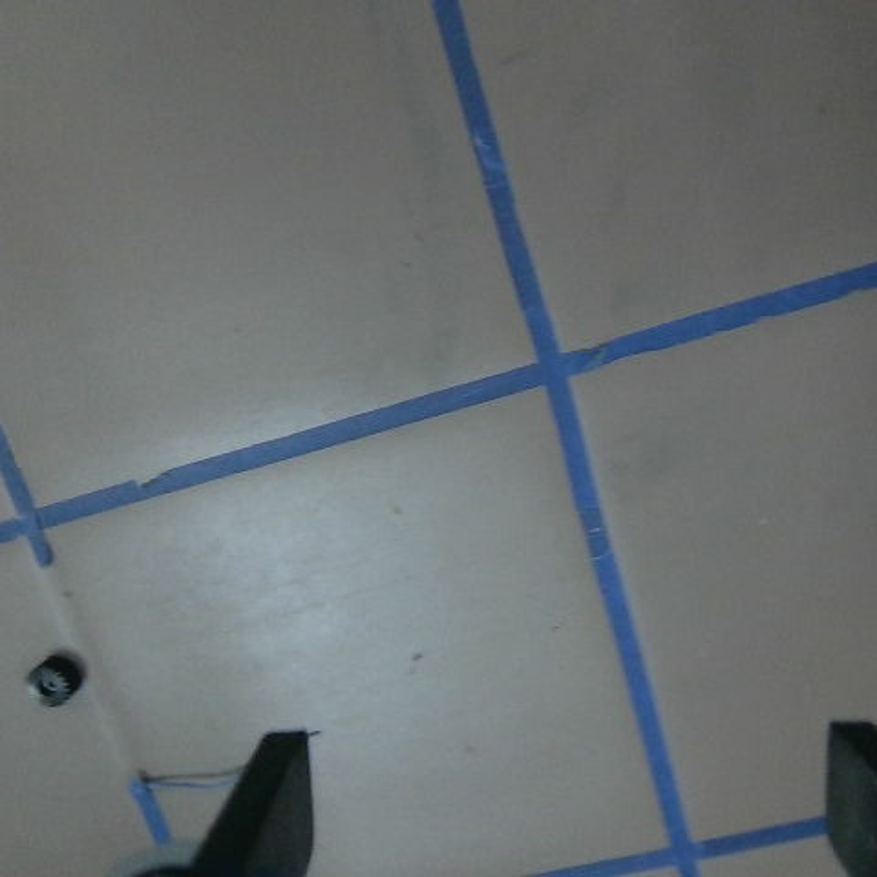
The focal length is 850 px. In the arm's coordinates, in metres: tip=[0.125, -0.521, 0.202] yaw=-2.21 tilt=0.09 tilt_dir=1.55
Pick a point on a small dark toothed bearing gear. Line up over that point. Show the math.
Small dark toothed bearing gear: pixel (55, 676)
Going straight down, the gripper lands at: (566, 492)
Error right in the image ≈ -0.240 m
Error up in the image ≈ -0.088 m
Image right, in the arm's axes = (cos(yaw), sin(yaw)) = (cos(-2.21), sin(-2.21)) = (-0.597, -0.803)
Image up, in the arm's axes = (-sin(yaw), cos(yaw)) = (0.803, -0.597)
Move = error right * image right + error up * image up = -0.240 * (-0.597, -0.803) + (-0.088) * (0.803, -0.597) = (0.073, 0.245) m
Target = tip + move = (0.125, -0.521) + (0.073, 0.245) = (0.198, -0.276) m
Distance to move = sqrt(0.073^2 + 0.245^2) = 0.256 m
Lined up before the move (within 0.02 m)? 0.256 >= 0.02, so no
